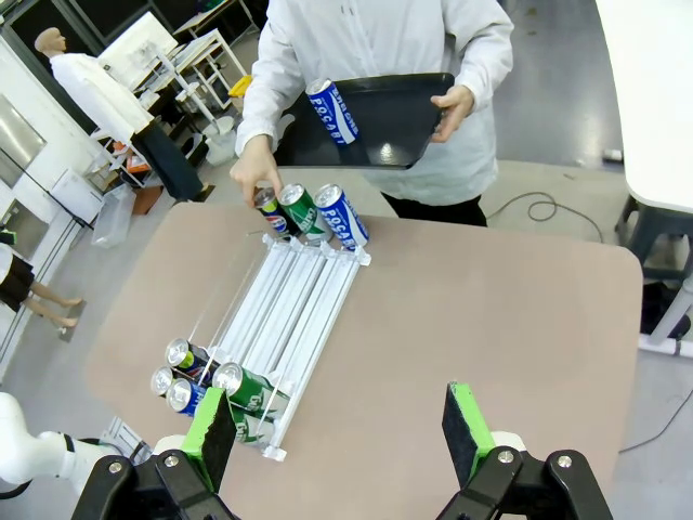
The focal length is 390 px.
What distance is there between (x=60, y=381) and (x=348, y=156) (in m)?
2.81

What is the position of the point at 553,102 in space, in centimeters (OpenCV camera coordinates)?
(117.4, -93.6, 182.0)

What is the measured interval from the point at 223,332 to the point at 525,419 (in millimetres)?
607

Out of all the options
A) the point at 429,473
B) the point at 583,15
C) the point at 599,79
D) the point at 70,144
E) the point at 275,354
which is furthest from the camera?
the point at 70,144

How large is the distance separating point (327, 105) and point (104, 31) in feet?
14.36

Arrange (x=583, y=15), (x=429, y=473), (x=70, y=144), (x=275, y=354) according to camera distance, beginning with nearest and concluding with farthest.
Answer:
(x=429, y=473) < (x=275, y=354) < (x=583, y=15) < (x=70, y=144)

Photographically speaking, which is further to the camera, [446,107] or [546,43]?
[546,43]

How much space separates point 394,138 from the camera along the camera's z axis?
611mm

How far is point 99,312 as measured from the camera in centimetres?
241.6

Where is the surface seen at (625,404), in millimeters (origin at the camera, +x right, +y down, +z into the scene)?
(358, 166, 386)

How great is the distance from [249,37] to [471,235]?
16.038ft

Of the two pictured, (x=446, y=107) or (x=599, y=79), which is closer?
(x=446, y=107)

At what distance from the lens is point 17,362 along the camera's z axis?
3055mm

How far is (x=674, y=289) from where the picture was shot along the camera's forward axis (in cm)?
99.1

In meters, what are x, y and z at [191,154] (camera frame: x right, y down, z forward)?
(-1.168, -0.921, 2.847)

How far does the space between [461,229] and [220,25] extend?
4.81 meters

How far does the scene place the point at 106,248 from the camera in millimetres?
2926

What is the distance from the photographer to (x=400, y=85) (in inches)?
25.17

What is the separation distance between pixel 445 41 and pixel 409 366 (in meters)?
0.55

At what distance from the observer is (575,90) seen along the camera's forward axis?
1.79 meters

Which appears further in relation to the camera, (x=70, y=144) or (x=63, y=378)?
(x=70, y=144)

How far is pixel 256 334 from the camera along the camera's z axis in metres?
0.76

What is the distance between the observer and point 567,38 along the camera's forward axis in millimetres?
2049
